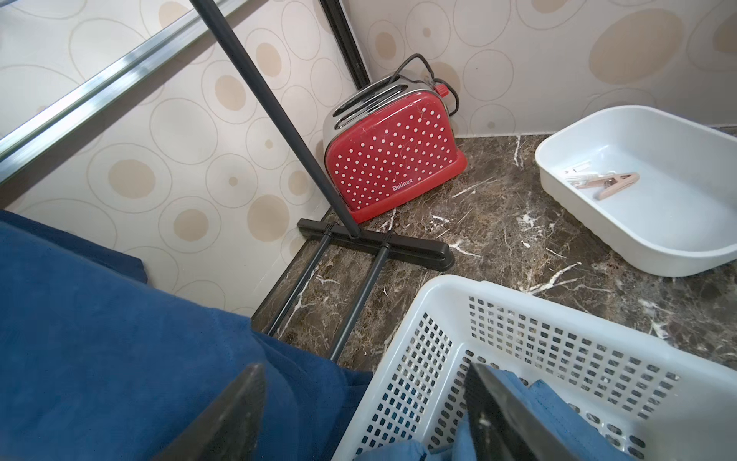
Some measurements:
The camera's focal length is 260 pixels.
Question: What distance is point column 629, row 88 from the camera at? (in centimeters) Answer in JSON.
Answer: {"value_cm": 45.2}

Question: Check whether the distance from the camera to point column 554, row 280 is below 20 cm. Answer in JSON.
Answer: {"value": false}

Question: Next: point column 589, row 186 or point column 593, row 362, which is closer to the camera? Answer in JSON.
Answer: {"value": "point column 593, row 362"}

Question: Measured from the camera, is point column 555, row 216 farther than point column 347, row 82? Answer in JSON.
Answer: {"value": false}

